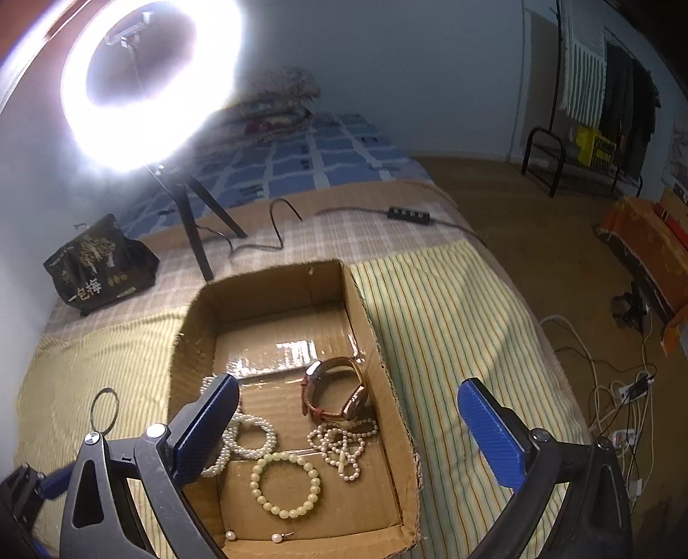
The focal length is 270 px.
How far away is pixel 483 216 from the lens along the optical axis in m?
1.026

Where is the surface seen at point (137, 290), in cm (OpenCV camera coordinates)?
(-36.6, -1.6, 35.8)

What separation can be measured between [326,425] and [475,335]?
0.180 meters

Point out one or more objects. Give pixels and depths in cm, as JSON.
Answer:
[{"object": "watch", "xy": [339, 395], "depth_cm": 23.4}, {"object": "box", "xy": [387, 387], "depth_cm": 18.2}, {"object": "switch", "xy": [409, 214], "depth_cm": 41.1}]

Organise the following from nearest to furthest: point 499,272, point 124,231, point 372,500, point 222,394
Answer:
point 222,394
point 372,500
point 499,272
point 124,231

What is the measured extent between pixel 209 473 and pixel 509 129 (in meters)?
2.244

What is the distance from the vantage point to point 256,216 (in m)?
0.469

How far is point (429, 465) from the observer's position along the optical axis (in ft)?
0.613

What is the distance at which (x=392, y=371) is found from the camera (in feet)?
0.814

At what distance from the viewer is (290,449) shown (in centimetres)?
20.2

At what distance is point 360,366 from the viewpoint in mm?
249

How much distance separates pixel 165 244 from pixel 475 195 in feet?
4.312

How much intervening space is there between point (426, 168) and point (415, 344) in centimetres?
143.6

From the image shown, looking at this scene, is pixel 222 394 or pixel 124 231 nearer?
pixel 222 394

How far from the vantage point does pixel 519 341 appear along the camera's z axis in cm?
25.1

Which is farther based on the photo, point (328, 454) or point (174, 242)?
point (174, 242)

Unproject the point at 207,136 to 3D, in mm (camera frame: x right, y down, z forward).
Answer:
(-567, -667, 823)

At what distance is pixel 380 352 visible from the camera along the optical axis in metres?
0.196
